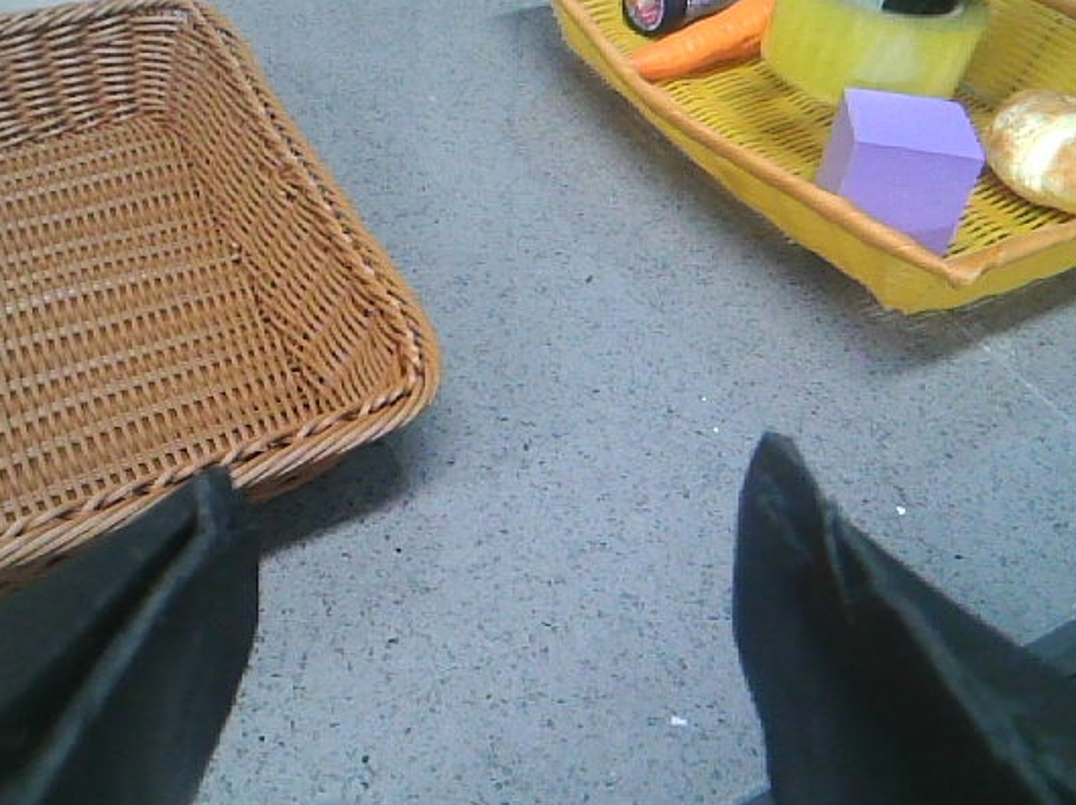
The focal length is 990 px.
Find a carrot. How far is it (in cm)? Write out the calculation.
Location: (729, 35)
Edge pixels: (702, 18), (725, 62)
Size in the image = √((725 − 702)² + (62 − 18)²) = 50 px
True size ≈ 3.1 cm
Depth = focal length × true size ÷ size in the image = 990 × 3.1 ÷ 50 = 61.4 cm
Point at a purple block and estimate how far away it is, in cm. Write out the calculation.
Location: (906, 157)
Edge pixels: (833, 131), (970, 187)
Size in the image = √((970 − 833)² + (187 − 131)²) = 148 px
True size ≈ 6.9 cm
Depth = focal length × true size ÷ size in the image = 990 × 6.9 ÷ 148 = 46.2 cm
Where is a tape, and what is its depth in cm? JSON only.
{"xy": [832, 39], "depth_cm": 52.6}
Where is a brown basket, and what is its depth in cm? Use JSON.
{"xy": [133, 293], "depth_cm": 45.5}
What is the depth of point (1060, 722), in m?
0.069
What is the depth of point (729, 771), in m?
0.327
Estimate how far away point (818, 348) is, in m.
0.477
